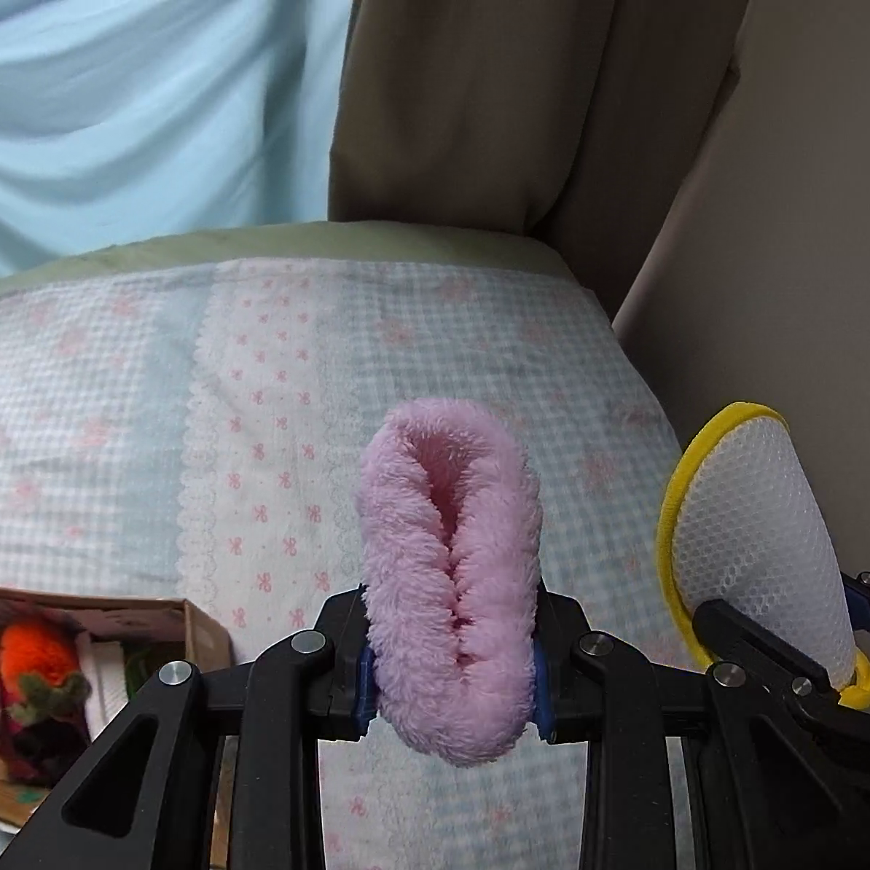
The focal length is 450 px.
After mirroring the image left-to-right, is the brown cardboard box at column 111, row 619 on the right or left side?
Right
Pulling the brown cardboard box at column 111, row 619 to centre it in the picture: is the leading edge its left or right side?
Right
